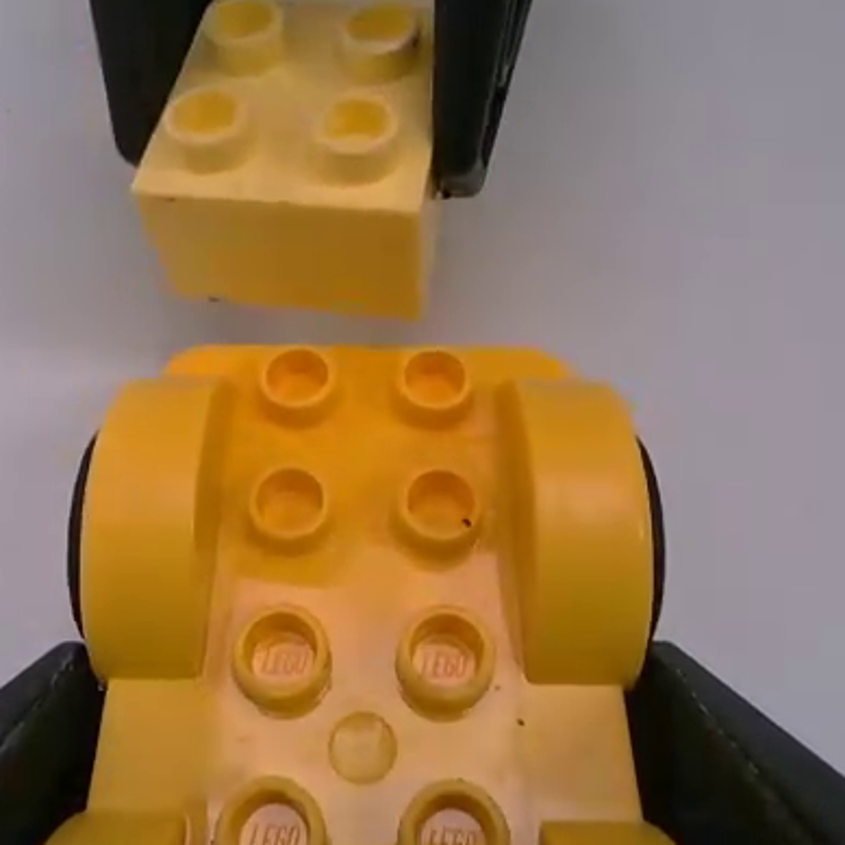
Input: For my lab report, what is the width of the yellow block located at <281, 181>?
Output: 3.2 cm.
